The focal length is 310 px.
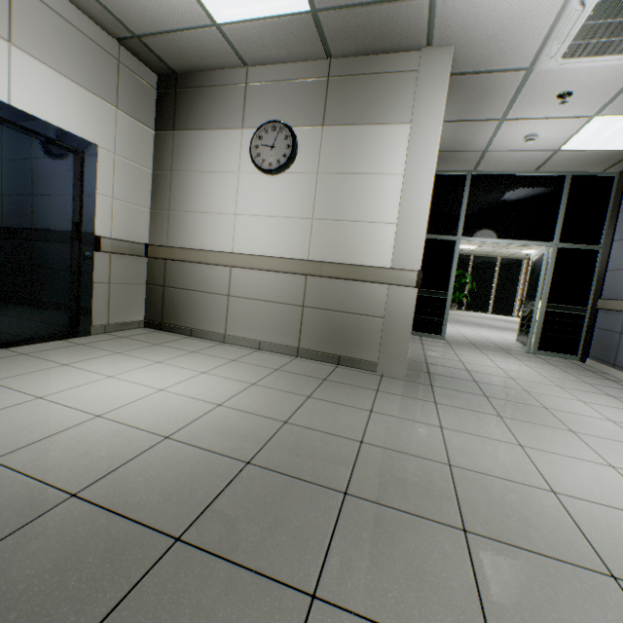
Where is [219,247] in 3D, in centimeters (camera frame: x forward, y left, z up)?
(392, 116, 80)

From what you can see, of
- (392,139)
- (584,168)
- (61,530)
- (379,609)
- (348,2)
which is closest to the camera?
(379,609)

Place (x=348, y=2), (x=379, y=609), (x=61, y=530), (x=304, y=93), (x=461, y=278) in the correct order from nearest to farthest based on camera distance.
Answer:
(x=379, y=609) < (x=61, y=530) < (x=348, y=2) < (x=304, y=93) < (x=461, y=278)

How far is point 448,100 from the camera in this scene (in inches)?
151

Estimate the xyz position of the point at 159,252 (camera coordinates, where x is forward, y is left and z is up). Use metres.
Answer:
(4.13, 2.02, 0.78)

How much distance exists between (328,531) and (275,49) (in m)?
4.20

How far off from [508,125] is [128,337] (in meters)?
5.65

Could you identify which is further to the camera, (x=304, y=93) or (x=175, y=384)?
(x=304, y=93)

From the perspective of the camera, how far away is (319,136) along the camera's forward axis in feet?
11.3

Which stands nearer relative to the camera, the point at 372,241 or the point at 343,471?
the point at 343,471

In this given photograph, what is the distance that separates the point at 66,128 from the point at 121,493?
140 inches

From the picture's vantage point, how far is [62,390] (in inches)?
84.0

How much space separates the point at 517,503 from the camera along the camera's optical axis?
149 centimetres

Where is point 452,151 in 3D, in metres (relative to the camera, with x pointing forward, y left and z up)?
(5.23, -2.36, 2.69)

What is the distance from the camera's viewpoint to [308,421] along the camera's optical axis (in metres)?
2.08

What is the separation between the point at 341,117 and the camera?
336cm

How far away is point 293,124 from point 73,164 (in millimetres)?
2398

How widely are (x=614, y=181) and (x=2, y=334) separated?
28.7 feet

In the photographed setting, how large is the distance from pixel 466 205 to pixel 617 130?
2.21 metres

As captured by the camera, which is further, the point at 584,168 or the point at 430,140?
the point at 584,168

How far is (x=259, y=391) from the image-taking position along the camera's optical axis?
2.51 m

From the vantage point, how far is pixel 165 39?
3326mm

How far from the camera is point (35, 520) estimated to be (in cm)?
110
